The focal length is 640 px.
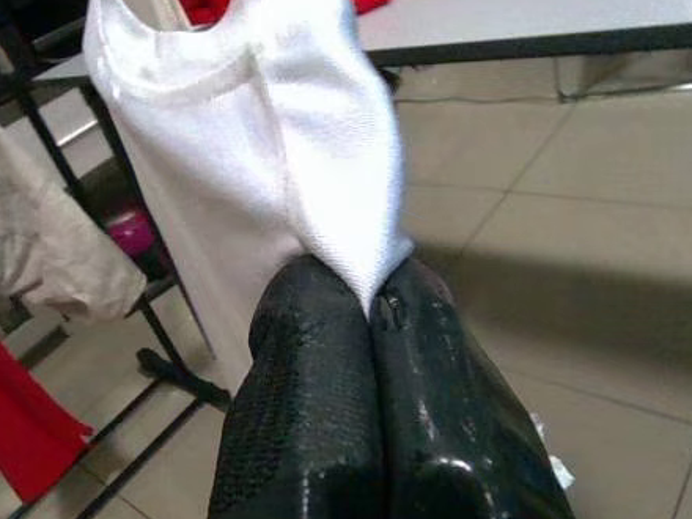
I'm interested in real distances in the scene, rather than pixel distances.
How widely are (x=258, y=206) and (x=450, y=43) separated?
57.3cm

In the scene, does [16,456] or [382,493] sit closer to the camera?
[382,493]

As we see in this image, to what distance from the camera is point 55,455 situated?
107.0 centimetres

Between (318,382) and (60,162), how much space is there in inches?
46.76

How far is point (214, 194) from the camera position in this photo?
11.0cm

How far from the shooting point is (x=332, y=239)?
8.0 centimetres

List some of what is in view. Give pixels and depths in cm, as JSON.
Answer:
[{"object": "white shirt", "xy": [250, 123], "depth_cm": 9.9}]

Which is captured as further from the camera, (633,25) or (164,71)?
(633,25)

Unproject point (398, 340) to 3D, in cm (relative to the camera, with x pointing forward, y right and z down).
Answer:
(6.9, 0.5, 0.8)

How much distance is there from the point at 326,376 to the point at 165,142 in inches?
2.72

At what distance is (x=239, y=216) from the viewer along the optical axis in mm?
107

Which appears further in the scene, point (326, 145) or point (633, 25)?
point (633, 25)

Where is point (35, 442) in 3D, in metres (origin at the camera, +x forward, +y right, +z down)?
(1.040, -0.511, 0.301)

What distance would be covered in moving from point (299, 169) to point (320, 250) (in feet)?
0.05

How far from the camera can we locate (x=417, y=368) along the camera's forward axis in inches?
2.57

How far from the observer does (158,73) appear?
0.12m

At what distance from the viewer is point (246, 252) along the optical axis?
11.1cm

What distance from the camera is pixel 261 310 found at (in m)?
0.08
